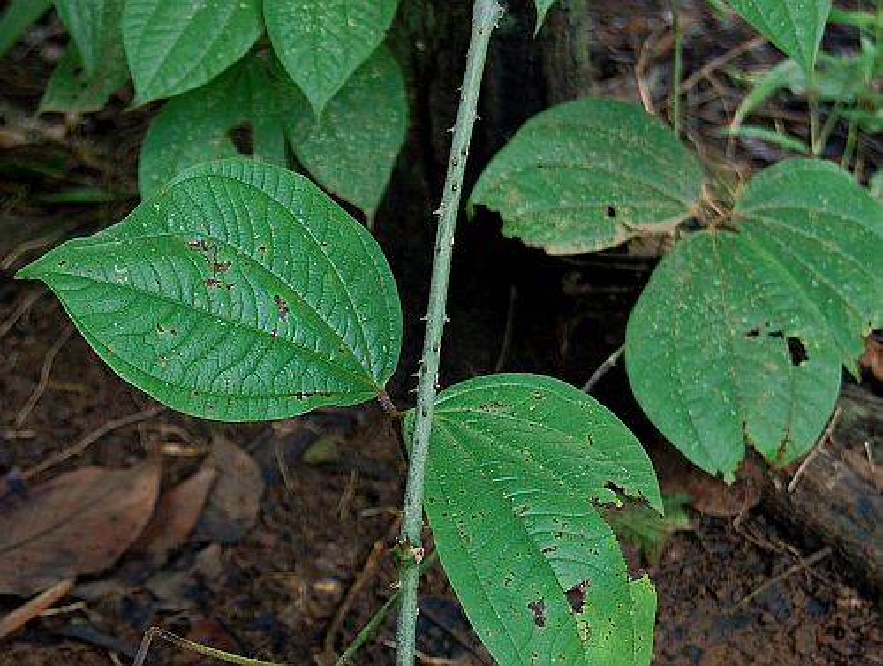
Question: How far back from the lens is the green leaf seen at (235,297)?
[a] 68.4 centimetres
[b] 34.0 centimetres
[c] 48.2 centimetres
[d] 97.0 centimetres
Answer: c

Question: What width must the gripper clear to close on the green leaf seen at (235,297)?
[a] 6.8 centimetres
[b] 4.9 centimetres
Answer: a

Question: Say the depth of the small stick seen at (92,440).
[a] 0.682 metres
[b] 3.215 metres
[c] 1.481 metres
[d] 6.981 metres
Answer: a

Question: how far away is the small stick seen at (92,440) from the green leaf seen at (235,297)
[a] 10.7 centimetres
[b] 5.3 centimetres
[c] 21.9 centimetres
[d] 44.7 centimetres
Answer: c

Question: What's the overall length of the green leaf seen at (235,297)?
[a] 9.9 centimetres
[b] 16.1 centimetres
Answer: a

